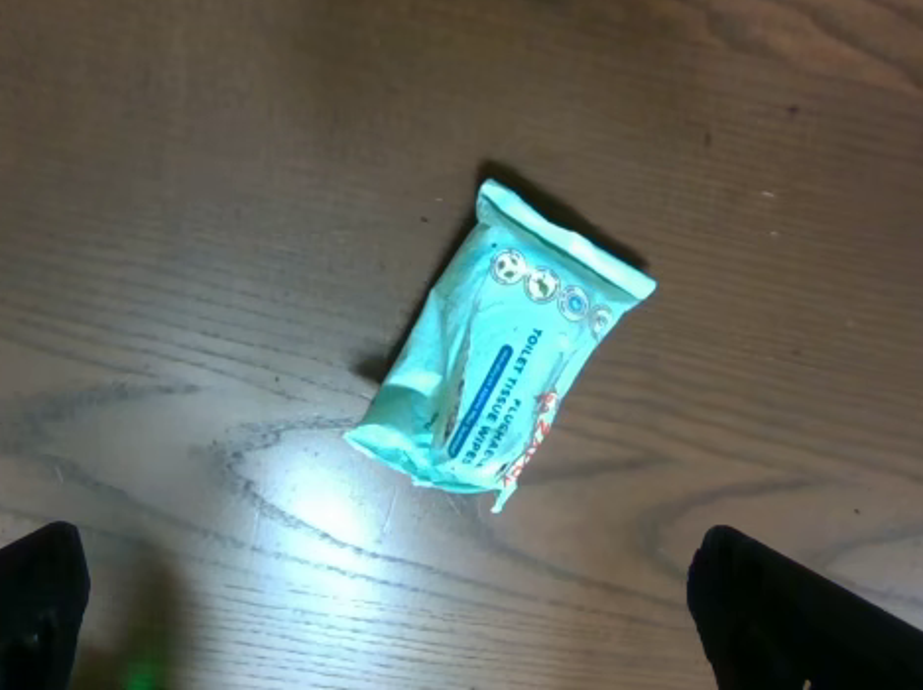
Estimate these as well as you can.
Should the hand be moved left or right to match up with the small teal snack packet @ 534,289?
Right
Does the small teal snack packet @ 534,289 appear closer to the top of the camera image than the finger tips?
Yes
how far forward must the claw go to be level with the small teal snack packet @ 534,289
15.7 centimeters
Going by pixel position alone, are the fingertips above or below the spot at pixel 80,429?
Below
